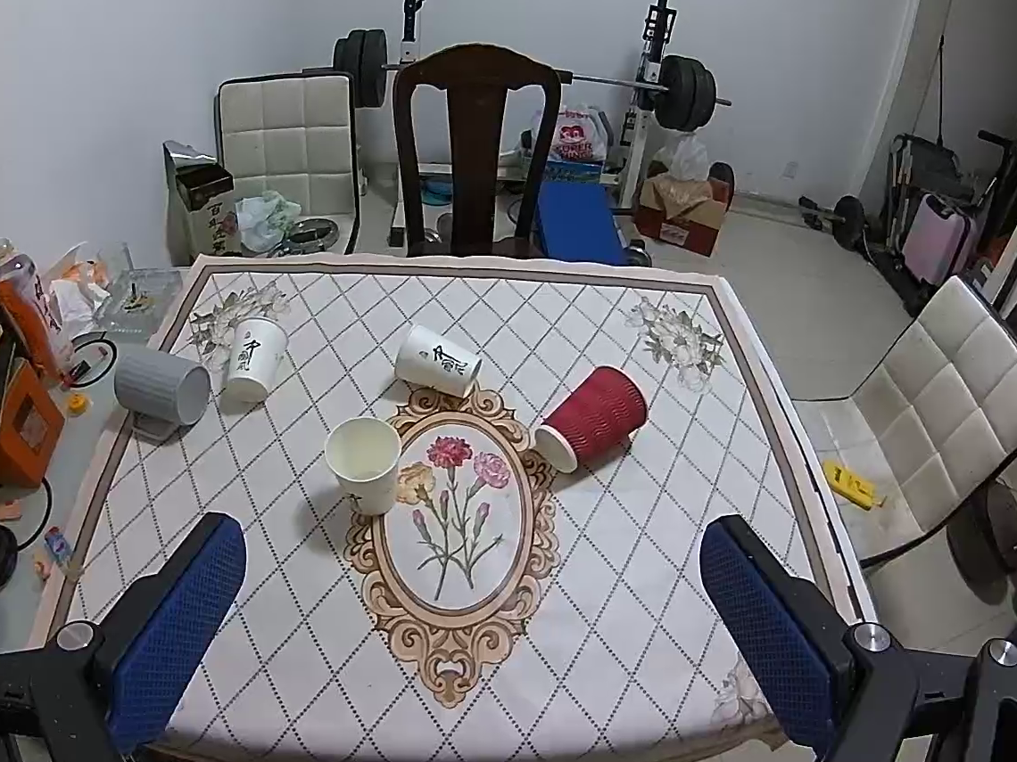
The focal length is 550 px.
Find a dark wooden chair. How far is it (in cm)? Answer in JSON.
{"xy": [474, 157], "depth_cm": 137.1}
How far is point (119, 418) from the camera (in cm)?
61.8
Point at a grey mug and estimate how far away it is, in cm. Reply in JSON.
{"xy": [161, 389], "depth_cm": 57.0}
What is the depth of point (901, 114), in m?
2.177
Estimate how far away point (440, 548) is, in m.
0.537
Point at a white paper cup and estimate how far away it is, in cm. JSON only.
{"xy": [438, 360], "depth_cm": 64.7}
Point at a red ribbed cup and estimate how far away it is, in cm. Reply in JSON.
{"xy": [592, 418], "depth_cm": 58.4}
